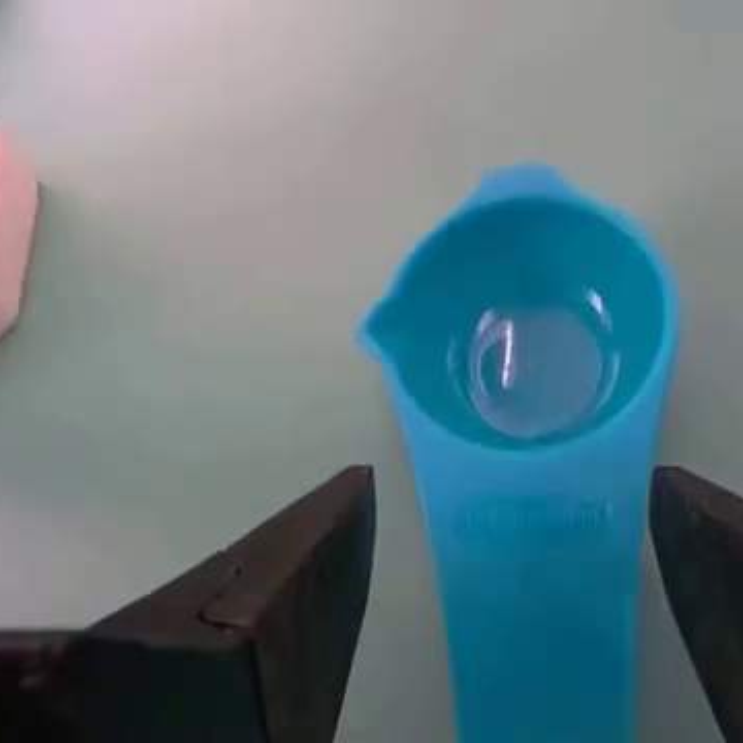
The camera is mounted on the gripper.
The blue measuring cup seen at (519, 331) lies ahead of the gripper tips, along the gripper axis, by 5.3 cm.
